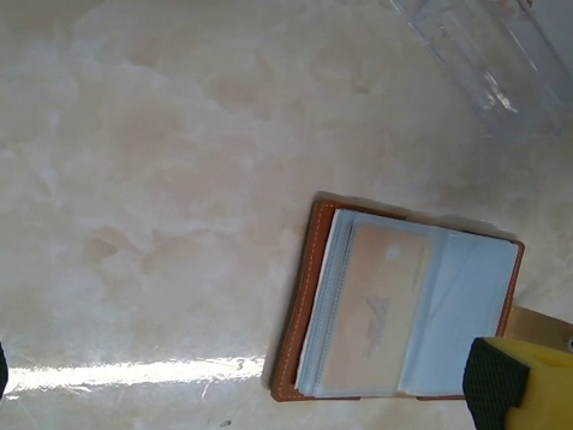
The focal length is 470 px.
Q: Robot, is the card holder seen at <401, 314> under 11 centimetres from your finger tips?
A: no
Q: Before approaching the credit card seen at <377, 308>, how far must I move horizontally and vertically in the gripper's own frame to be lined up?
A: 7.5 centimetres right, then 9.4 centimetres down
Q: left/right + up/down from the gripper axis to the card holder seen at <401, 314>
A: 9.0 centimetres right, then 10.2 centimetres down
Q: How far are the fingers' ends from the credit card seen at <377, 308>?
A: roughly 17.3 centimetres
